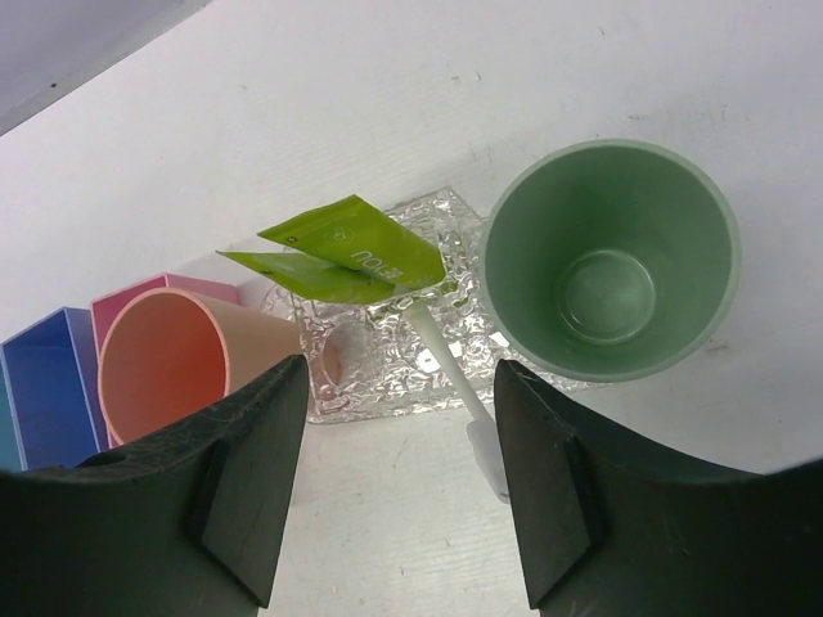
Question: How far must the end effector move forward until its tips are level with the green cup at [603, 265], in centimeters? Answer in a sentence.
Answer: The gripper's remaining advance to be level with the green cup at [603, 265] is 12.8 centimeters.

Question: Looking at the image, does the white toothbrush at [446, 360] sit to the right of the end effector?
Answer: yes

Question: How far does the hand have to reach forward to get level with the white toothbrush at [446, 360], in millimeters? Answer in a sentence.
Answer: Along where the gripper points, the separation between its tips and the white toothbrush at [446, 360] is 103 millimeters.

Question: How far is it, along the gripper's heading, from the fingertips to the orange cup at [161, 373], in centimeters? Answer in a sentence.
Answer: The remaining forward travel before the fingers are even with the orange cup at [161, 373] is 7.6 centimeters.

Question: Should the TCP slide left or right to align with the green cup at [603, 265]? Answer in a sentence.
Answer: Relative to my fingers, the green cup at [603, 265] is on my right.

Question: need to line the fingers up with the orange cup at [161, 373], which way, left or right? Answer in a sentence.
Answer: To reach the orange cup at [161, 373], the hand has to go left.

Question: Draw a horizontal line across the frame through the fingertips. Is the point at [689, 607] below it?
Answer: Yes.

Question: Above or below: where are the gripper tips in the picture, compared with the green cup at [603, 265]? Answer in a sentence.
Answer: In the picture, the gripper tips are below the green cup at [603, 265].

